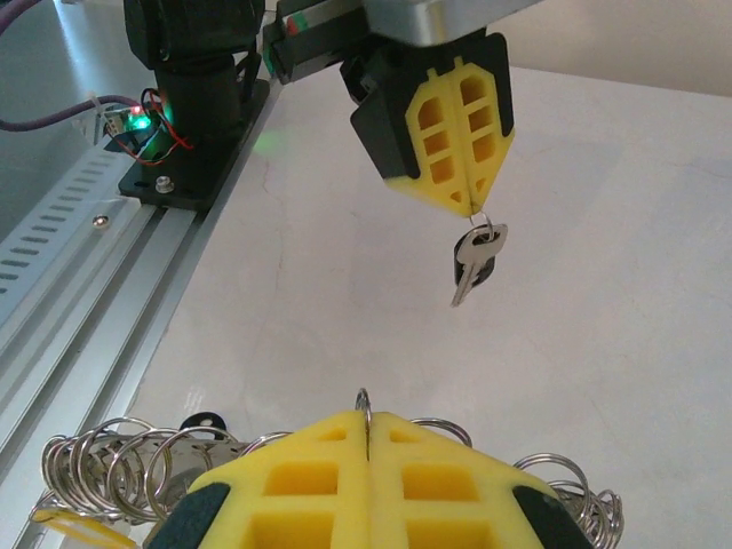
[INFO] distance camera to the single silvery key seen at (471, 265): 8.1 in.
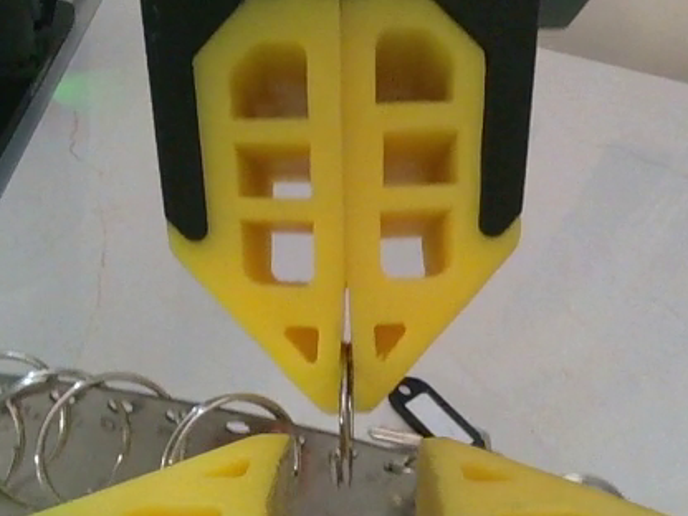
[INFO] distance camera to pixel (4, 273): 10.9 in.
